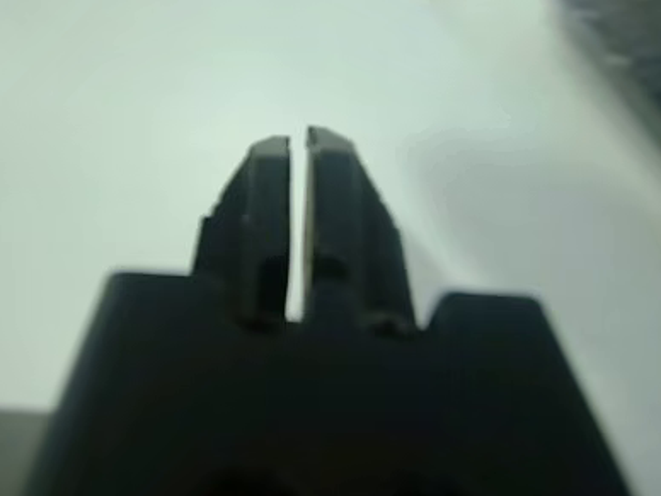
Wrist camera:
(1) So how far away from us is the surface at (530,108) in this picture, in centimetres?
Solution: The surface at (530,108) sits about 12.5cm away.
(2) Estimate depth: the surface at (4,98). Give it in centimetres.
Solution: It's roughly 23.0cm from the lens.
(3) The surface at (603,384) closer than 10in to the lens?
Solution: yes
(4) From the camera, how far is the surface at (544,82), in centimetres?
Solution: Roughly 12.3cm.
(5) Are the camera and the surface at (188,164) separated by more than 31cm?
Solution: no
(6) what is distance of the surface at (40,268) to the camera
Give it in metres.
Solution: 0.226m.
